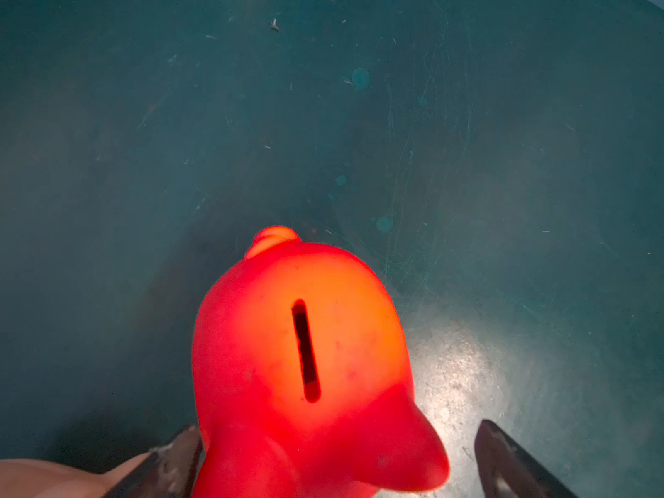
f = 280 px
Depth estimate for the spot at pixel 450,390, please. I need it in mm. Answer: 191 mm
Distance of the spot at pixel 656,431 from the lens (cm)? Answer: 19.8 cm
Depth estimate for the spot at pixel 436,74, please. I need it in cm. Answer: 23.3 cm
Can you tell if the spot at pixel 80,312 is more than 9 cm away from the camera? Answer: yes
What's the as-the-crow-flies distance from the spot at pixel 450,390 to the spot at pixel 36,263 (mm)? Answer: 286 mm
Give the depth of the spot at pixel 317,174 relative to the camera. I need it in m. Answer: 0.209 m
